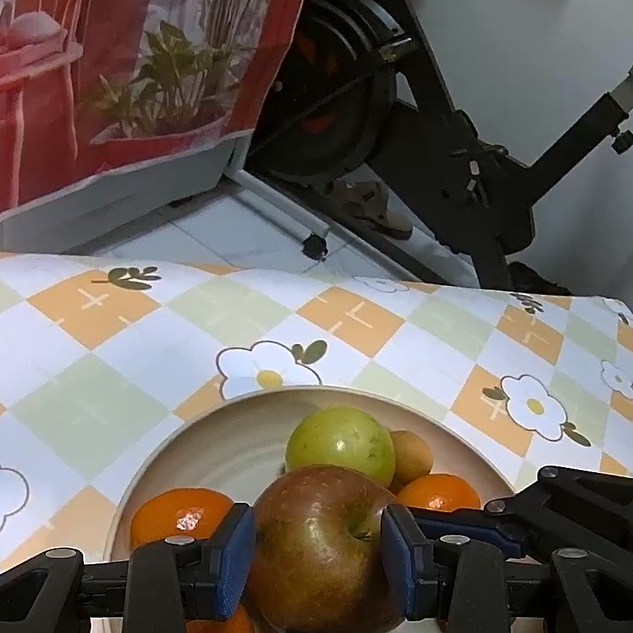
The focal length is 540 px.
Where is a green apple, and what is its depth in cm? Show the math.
Pixel: (348, 437)
Endpoints: (292, 434), (394, 451)
Apparent size = sqrt((394 - 292)^2 + (451 - 434)^2) = 103 px
Real size: about 4.3 cm
Depth = focal length * real size / apparent size = 540 * 4.3 / 103 = 22.5 cm
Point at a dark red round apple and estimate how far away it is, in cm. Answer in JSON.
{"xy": [316, 575], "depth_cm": 14.9}
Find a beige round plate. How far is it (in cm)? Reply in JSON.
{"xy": [231, 450], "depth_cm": 23.0}
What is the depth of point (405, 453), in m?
0.244
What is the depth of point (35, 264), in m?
0.288
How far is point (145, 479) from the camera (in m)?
0.197
